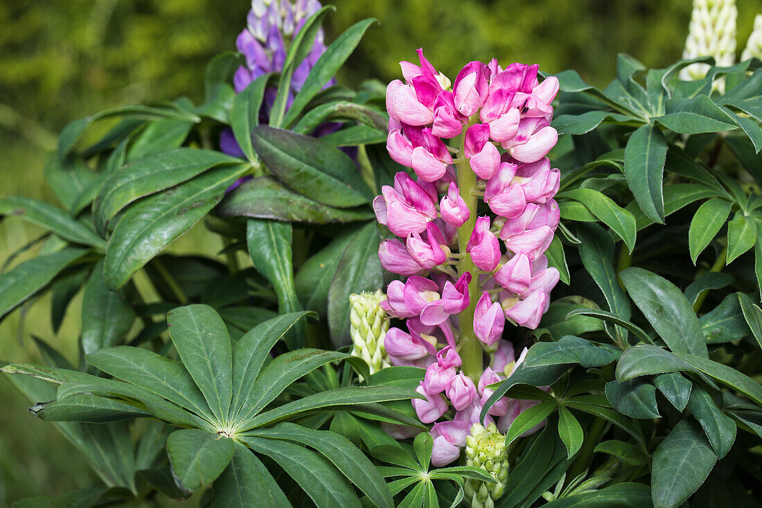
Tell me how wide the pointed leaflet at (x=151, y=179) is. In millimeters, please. 18
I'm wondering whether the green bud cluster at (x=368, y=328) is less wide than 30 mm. yes
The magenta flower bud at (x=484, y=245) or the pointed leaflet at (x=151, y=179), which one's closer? magenta flower bud
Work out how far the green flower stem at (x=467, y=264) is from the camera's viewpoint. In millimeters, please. 440
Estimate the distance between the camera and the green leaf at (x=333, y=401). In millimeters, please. 416
